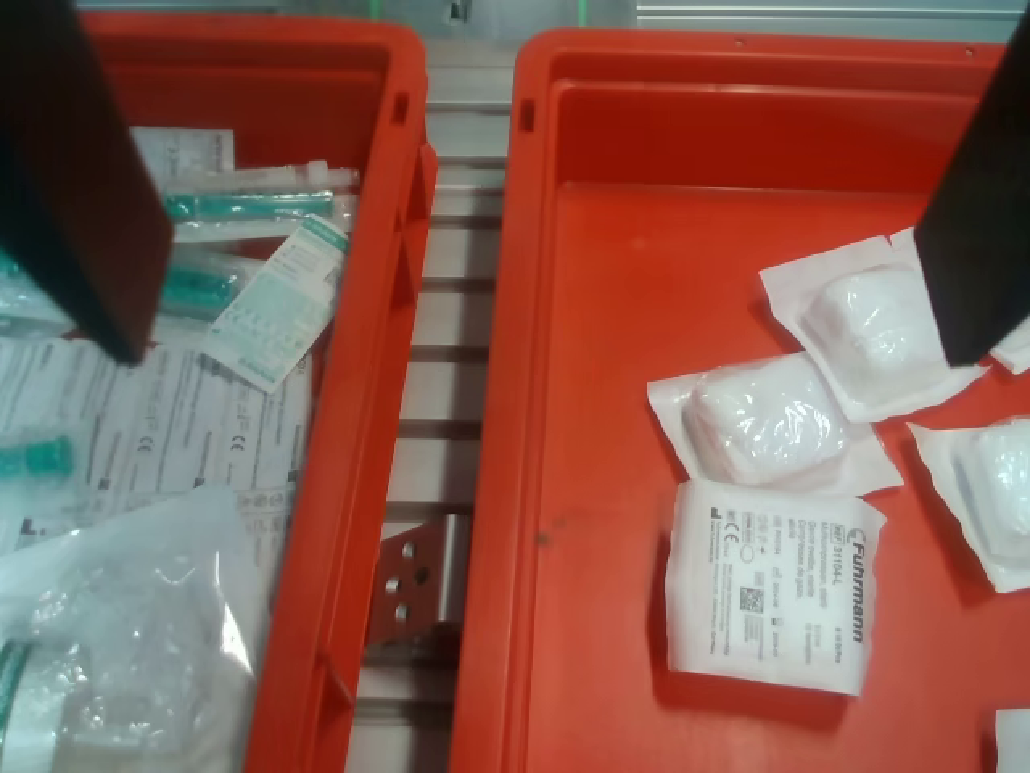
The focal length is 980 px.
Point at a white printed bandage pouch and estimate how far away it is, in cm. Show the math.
Location: (770, 588)
Edge pixels: (665, 575), (873, 598)
Apparent size = √((873 − 665)² + (598 − 575)²) = 209 px
True size ≈ 7.3 cm
Distance from the camera = focal length × true size / apparent size = 980 × 7.3 / 209 = 34.2 cm
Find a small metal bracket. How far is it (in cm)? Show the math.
Location: (424, 562)
Edge pixels: (414, 634), (424, 525)
Apparent size = √((424 − 414)² + (634 − 525)²) = 109 px
True size ≈ 4.1 cm
Distance from the camera = focal length × true size / apparent size = 980 × 4.1 / 109 = 36.9 cm
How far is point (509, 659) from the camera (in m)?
0.297
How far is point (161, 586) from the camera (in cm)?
36.3
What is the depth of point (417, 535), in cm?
37.0
